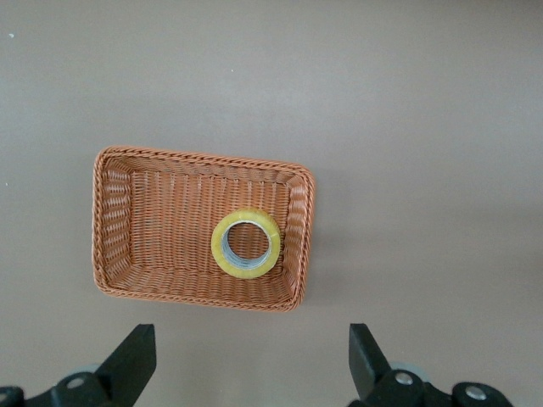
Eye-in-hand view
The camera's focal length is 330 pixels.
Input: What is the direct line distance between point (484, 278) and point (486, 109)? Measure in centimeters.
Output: ~29.9 cm
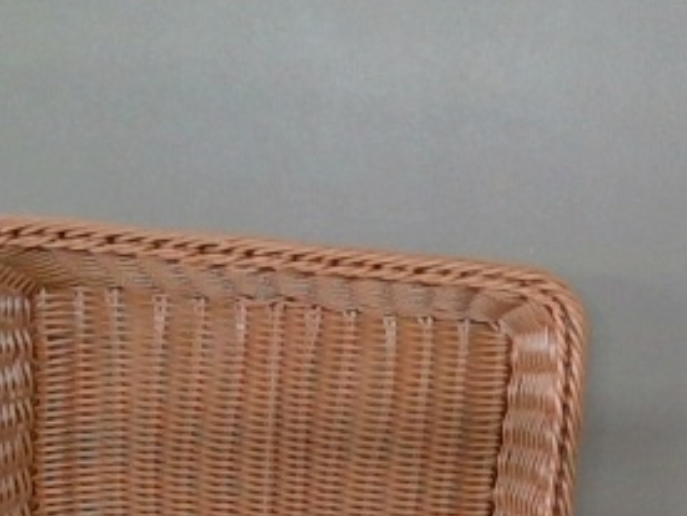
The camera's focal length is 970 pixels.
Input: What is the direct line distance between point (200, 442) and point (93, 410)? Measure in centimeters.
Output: ~6.4 cm
